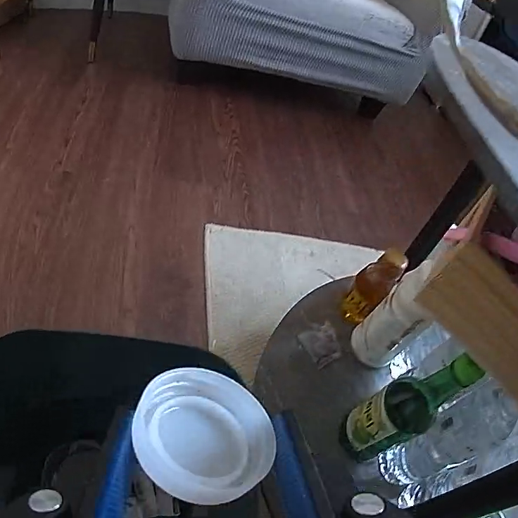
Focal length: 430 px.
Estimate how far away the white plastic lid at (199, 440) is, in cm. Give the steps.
Actual size: about 3.5 cm
Endpoints: (165, 492), (238, 383)
Apparent size = sqrt((238 - 165)^2 + (492 - 383)^2) = 131 px
Distance from the camera = focal length * actual size / apparent size = 430 * 3.5 / 131 = 11.5 cm
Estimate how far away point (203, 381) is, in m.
0.113
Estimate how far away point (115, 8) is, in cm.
128.4
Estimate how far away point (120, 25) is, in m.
1.224
